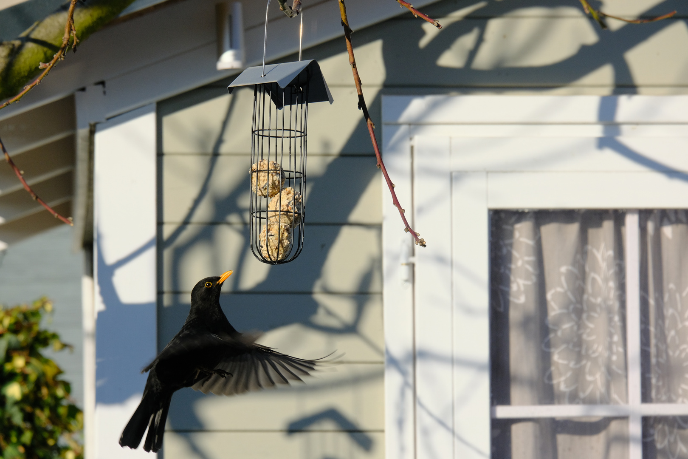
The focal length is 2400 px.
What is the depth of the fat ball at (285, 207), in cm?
429.6
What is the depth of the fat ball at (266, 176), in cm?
432.6
